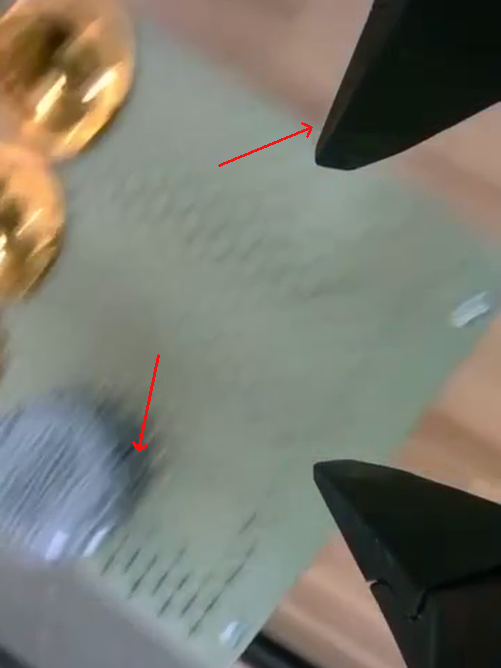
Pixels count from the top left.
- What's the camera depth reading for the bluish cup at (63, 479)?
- 0.158 m.
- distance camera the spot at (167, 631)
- 0.194 m.
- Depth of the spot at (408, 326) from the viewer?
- 0.175 m.
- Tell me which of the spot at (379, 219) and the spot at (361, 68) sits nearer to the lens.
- The spot at (361, 68).
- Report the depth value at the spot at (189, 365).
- 0.190 m.
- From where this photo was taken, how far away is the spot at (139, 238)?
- 0.194 m.
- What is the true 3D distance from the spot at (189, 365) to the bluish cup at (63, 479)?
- 0.065 m.
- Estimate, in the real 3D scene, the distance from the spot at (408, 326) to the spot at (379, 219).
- 0.043 m.
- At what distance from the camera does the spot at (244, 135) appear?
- 0.185 m.
